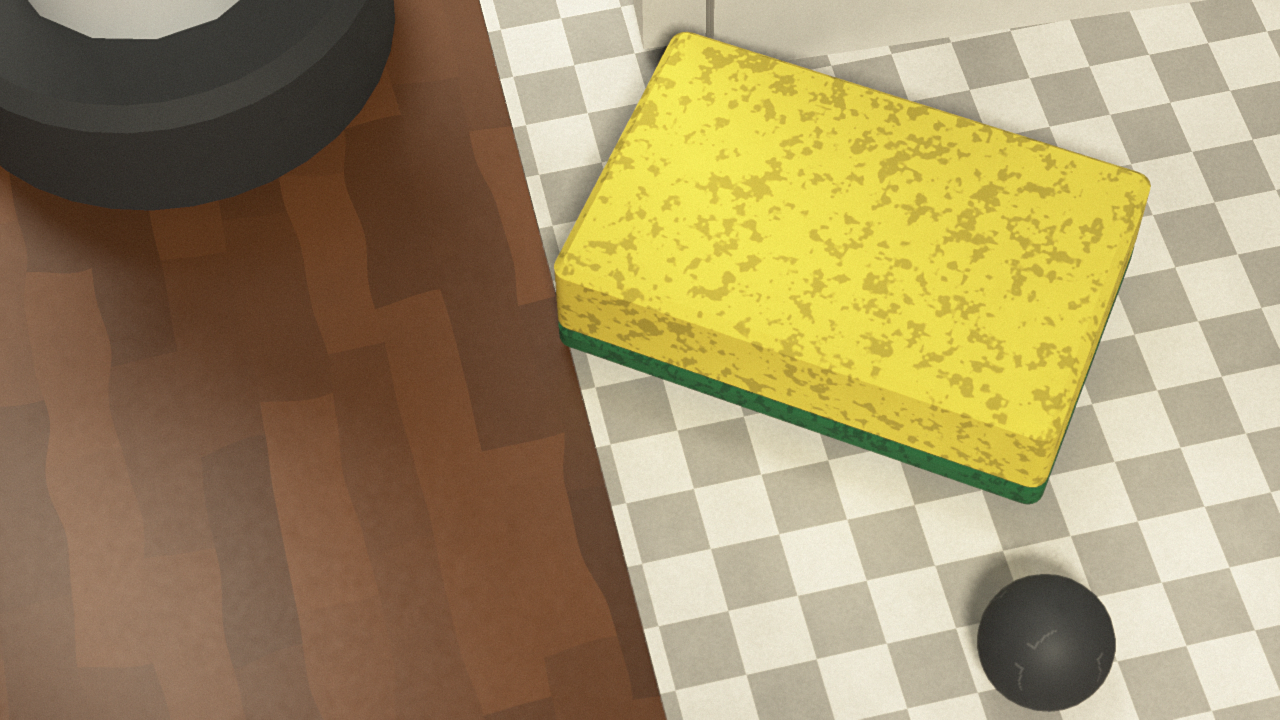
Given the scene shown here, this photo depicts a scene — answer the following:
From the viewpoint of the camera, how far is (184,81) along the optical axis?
1.645ft

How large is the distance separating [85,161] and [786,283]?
14.9 centimetres

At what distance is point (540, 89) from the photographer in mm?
541

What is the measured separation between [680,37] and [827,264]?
0.06m

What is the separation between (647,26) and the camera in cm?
53.6

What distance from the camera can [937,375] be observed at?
0.47 metres

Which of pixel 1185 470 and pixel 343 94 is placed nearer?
pixel 1185 470

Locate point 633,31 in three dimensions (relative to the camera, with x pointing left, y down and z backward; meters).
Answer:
(0.001, -0.074, -0.549)

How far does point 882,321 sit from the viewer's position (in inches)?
18.66

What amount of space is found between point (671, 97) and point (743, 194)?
2.9 cm

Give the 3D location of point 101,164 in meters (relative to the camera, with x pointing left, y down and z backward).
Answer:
(0.112, -0.041, -0.509)

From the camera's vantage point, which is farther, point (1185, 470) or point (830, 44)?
point (830, 44)

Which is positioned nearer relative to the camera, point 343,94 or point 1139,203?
point 1139,203

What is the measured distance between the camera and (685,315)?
1.564ft

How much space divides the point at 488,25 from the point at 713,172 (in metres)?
0.08

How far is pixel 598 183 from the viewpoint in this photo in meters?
0.49

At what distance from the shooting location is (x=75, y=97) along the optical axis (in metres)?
0.50

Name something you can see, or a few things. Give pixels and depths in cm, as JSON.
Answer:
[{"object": "sponge", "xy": [851, 263], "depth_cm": 48.1}]
